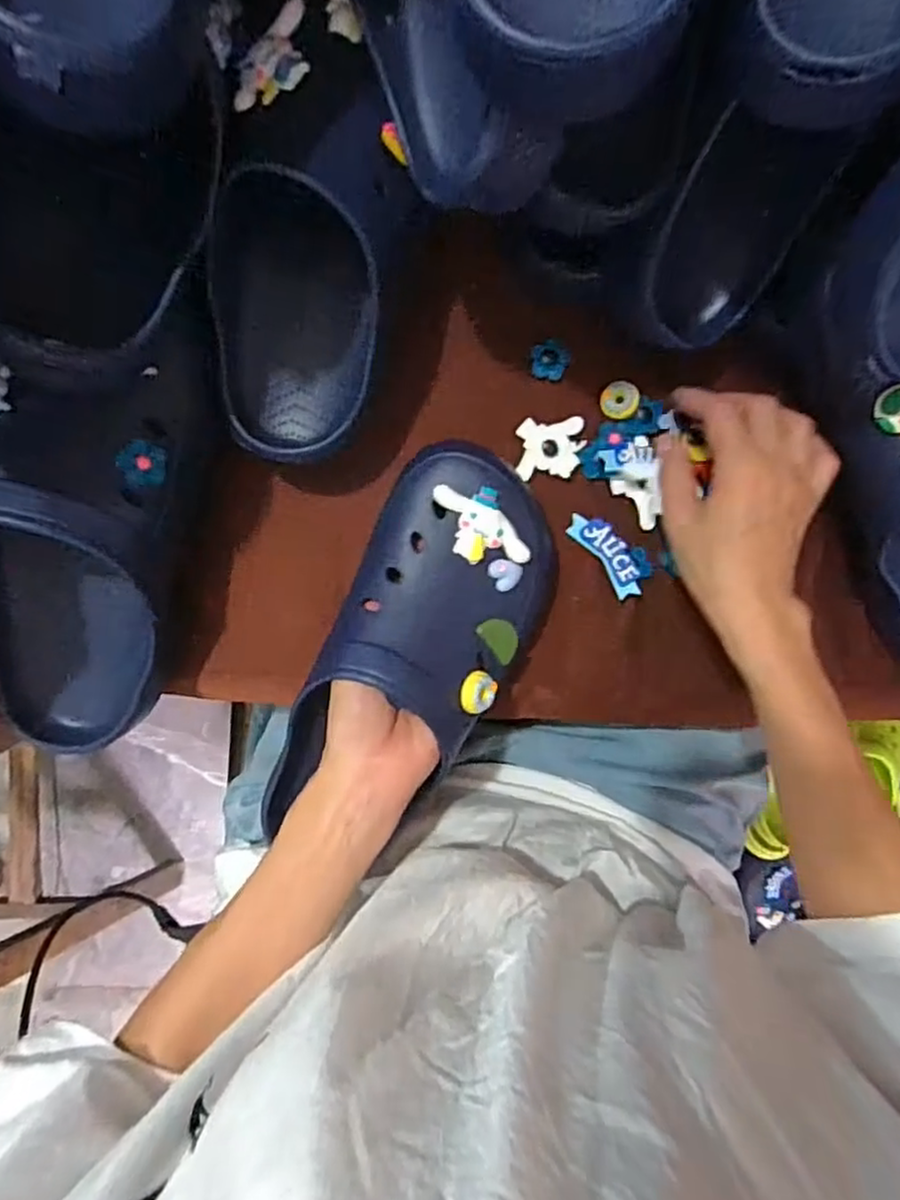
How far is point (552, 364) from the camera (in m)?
0.443
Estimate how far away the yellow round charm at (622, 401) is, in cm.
44.8
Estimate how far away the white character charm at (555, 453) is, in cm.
44.6
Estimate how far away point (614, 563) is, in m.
0.439
